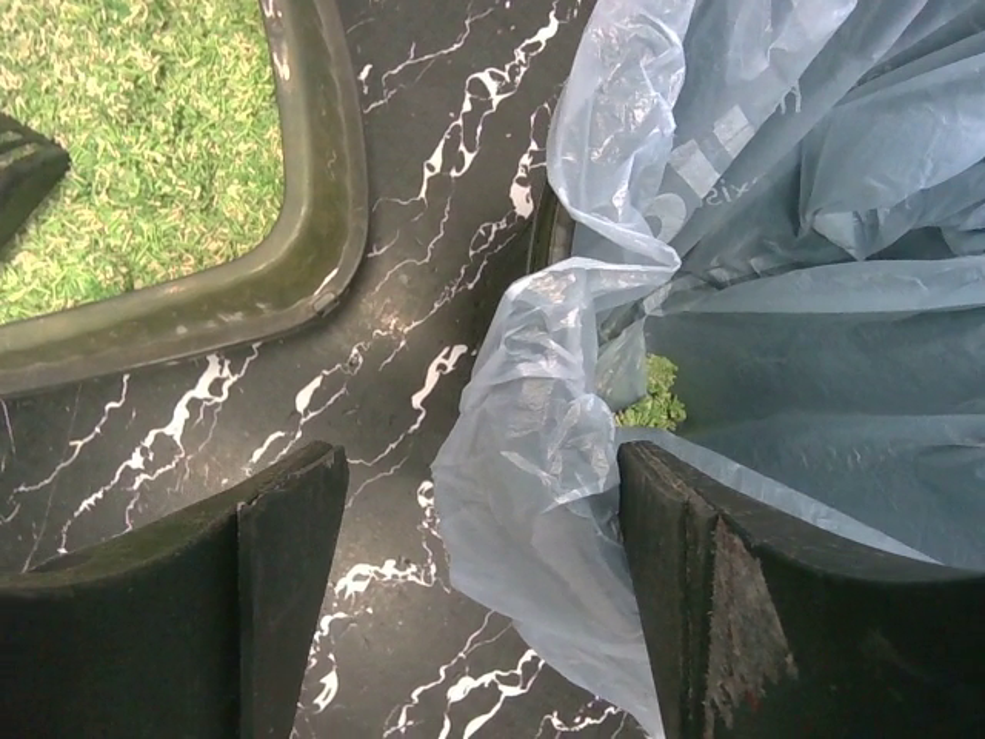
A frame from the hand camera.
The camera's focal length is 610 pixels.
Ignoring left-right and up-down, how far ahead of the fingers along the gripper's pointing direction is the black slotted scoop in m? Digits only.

0.216

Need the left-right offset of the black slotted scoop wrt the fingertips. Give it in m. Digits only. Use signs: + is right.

-0.235

